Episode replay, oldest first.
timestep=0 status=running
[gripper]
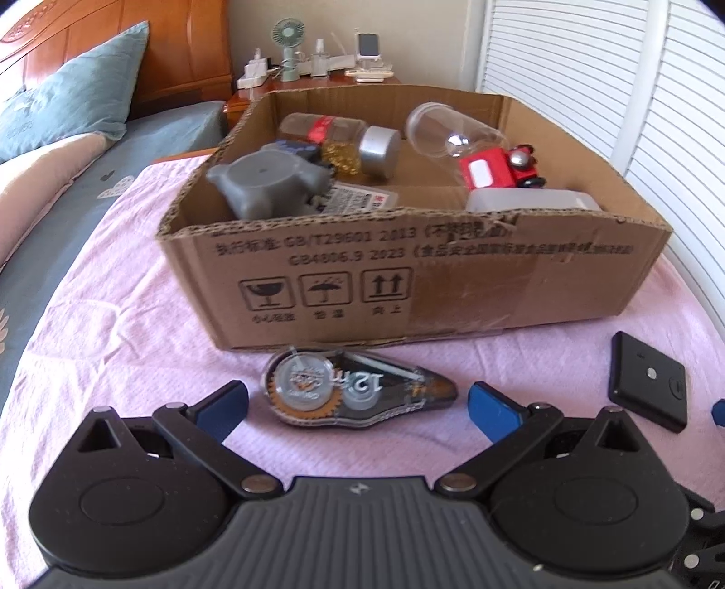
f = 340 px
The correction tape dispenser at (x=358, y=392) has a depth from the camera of 13.4 cm.
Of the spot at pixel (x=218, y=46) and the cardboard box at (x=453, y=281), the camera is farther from the spot at pixel (x=218, y=46).
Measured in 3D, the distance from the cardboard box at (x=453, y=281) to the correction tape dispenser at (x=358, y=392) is 6.0 cm.
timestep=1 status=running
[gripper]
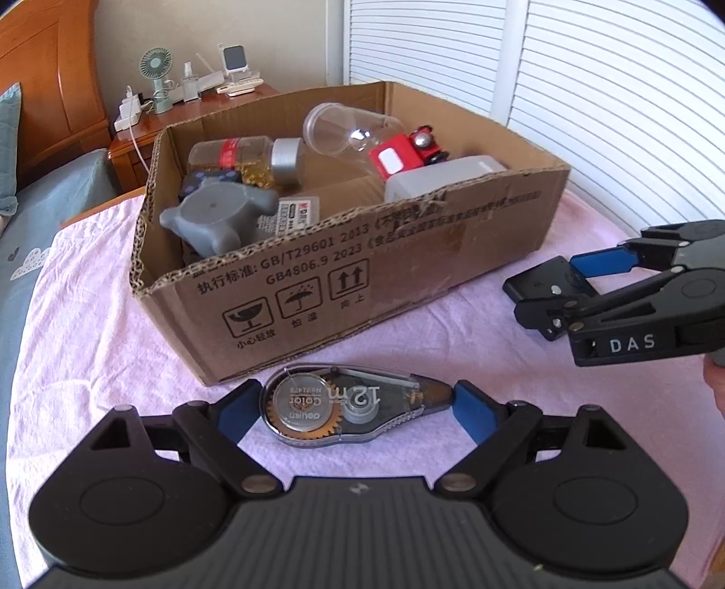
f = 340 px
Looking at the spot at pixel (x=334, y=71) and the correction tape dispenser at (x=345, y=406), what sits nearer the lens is the correction tape dispenser at (x=345, y=406).
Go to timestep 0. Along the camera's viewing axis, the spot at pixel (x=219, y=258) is 11.5 cm out.
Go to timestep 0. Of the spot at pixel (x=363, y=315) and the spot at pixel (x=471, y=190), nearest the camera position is the spot at pixel (x=363, y=315).
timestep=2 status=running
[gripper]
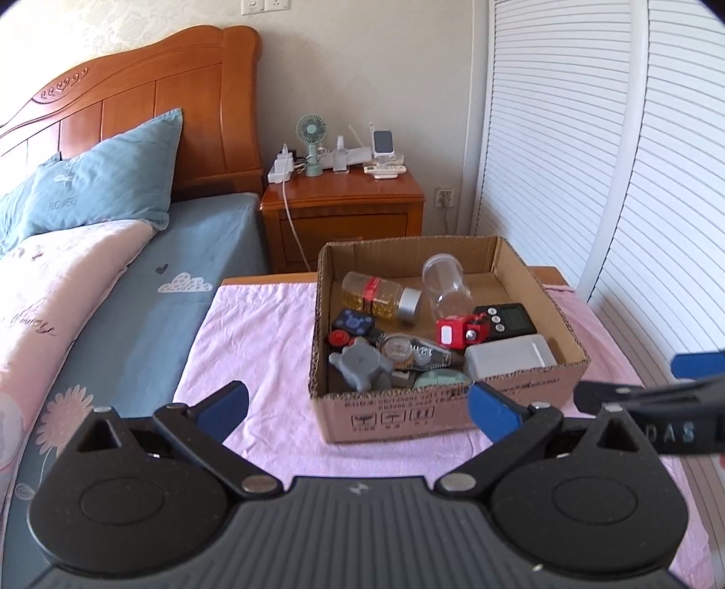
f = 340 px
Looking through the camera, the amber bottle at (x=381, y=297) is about 37.1 cm away.
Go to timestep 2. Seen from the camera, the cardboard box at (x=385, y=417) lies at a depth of 26.1 cm.
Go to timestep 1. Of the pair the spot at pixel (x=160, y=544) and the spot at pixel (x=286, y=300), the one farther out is the spot at pixel (x=286, y=300).
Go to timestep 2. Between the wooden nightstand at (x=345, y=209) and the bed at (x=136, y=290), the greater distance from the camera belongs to the wooden nightstand.
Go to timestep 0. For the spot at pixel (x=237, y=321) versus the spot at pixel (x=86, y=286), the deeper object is the spot at pixel (x=86, y=286).
